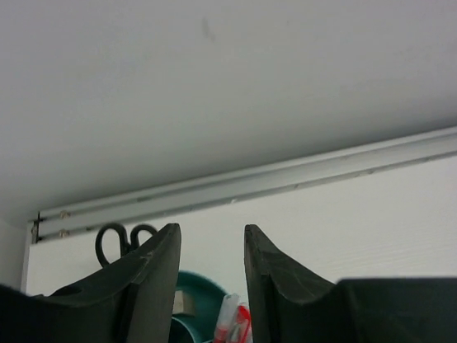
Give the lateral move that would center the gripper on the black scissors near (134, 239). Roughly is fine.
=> left by 7 cm
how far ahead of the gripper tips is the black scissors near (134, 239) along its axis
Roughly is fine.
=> ~7 cm
